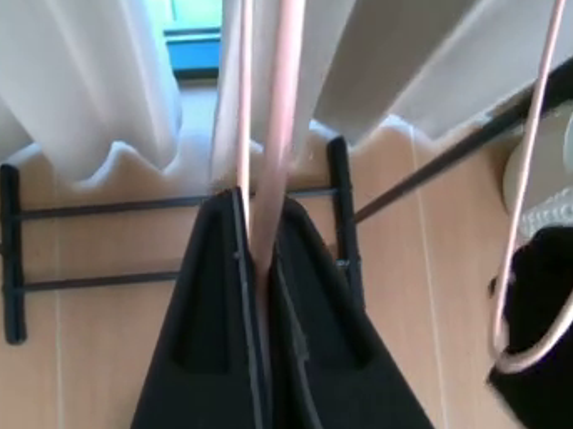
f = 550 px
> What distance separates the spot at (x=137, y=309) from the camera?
That's 1.18m.
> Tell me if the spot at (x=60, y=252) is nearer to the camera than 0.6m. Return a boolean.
False
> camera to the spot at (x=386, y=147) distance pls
About 1.34m.
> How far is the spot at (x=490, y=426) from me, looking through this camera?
It's 1.24m away.
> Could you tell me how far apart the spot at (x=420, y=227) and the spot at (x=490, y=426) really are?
roughly 0.46m
